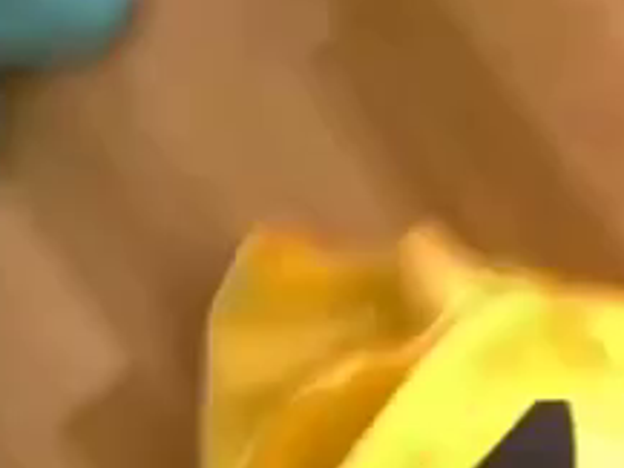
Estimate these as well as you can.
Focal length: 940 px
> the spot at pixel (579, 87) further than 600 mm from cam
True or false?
False.
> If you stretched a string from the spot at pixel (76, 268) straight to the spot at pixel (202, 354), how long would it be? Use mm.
51 mm.
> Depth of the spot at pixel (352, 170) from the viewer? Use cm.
33.5 cm.
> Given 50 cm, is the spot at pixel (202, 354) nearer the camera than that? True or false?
True.
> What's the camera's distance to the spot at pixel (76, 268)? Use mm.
339 mm.
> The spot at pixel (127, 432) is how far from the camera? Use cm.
33.2 cm.
